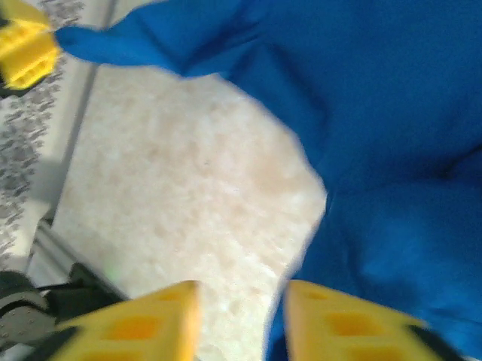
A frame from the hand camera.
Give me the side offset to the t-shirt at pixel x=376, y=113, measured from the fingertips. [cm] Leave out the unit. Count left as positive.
-9.5
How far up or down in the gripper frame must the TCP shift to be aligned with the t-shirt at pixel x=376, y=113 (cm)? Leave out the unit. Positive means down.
-2.7
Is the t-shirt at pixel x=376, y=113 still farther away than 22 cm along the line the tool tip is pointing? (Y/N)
N
